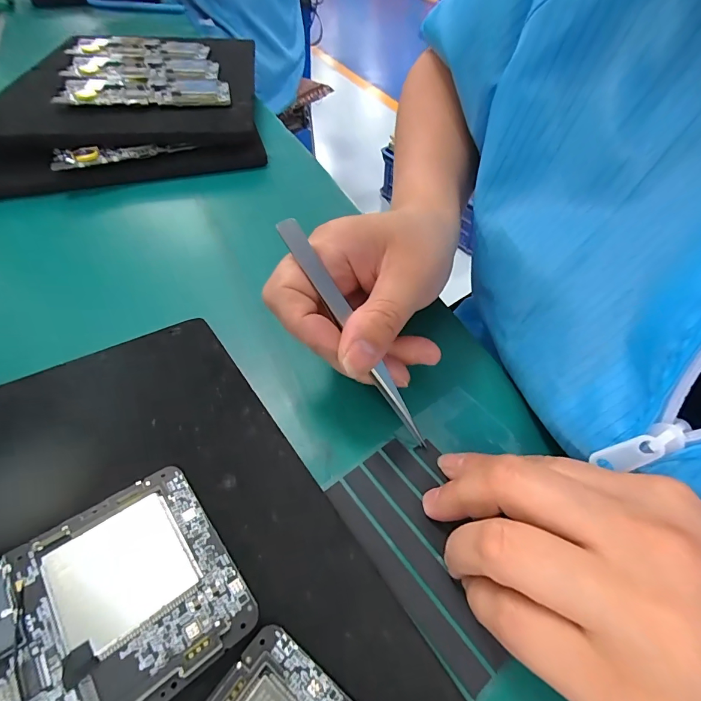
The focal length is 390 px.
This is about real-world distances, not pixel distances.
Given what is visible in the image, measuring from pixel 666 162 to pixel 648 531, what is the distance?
0.460 ft

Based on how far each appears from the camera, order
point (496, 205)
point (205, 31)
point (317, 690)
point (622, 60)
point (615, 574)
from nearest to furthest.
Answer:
1. point (615, 574)
2. point (317, 690)
3. point (622, 60)
4. point (496, 205)
5. point (205, 31)

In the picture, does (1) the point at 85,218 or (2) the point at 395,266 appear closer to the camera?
(2) the point at 395,266

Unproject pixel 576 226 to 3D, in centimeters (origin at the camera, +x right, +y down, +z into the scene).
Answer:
(10.7, -5.9, 18.7)

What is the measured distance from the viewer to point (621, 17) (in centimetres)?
15.4

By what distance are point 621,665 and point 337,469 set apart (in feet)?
0.39

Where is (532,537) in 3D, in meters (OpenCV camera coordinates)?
(0.056, 0.057, 0.121)

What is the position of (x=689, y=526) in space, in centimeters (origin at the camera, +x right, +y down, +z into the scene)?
(9.6, 5.0, 11.1)

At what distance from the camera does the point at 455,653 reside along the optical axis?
14.6 centimetres

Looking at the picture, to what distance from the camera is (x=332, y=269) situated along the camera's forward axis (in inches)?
7.16

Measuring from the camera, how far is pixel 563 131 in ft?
0.61

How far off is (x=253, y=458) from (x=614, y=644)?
0.14m

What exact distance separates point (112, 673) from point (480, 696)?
123mm

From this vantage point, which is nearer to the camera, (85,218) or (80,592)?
(80,592)

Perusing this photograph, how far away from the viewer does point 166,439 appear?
0.18 meters

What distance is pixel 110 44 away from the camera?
464 millimetres

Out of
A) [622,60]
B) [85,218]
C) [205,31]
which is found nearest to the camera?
[622,60]

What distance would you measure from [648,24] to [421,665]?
251mm

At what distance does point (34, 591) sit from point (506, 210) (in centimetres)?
26.3

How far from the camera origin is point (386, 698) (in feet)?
0.42

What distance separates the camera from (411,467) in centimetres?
19.1

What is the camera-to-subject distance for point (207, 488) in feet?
0.55

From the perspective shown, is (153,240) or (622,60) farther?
(153,240)
